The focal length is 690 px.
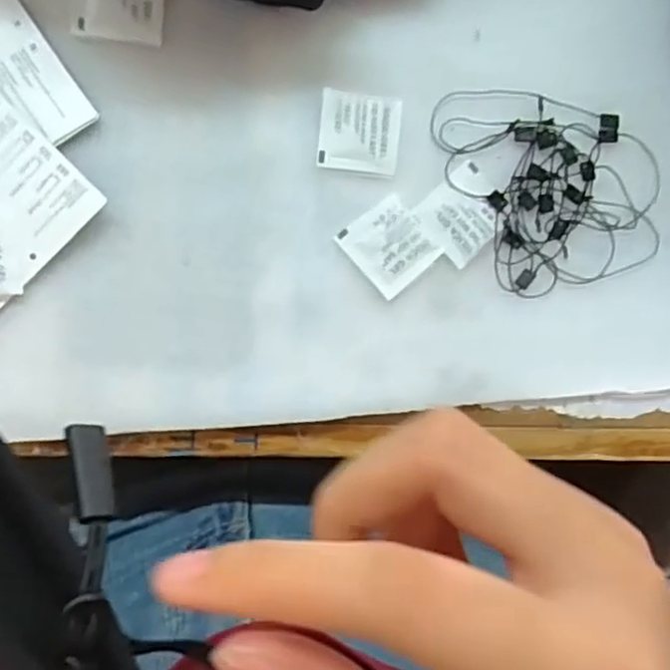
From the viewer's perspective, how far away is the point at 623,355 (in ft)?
1.22

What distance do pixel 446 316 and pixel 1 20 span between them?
258 mm

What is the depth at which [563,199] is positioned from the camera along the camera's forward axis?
1.190ft

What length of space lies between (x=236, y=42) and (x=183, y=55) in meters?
0.03

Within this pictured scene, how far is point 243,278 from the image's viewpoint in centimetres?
34.1

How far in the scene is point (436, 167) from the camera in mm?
356

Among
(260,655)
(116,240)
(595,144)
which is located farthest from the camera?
(595,144)

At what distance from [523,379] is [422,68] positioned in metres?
0.17

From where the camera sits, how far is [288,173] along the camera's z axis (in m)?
0.34

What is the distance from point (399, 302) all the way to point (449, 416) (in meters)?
0.22

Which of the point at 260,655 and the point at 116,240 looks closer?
the point at 260,655

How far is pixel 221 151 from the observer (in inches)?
13.43

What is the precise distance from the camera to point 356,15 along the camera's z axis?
35.0 centimetres

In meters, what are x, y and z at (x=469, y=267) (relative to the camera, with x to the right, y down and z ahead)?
(0.069, -0.035, 0.354)

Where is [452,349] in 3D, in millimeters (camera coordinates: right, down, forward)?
(61, 7, 355)

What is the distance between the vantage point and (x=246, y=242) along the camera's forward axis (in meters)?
0.34

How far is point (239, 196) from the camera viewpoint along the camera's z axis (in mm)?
342

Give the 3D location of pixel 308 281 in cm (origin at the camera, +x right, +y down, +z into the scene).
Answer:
(-1.3, -2.7, 34.5)

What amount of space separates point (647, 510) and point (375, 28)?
1.491ft

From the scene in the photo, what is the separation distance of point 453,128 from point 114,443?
235 millimetres

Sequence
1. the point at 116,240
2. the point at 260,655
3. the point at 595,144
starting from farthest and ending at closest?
the point at 595,144, the point at 116,240, the point at 260,655

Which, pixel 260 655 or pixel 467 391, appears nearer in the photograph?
pixel 260 655

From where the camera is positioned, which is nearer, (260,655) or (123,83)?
(260,655)
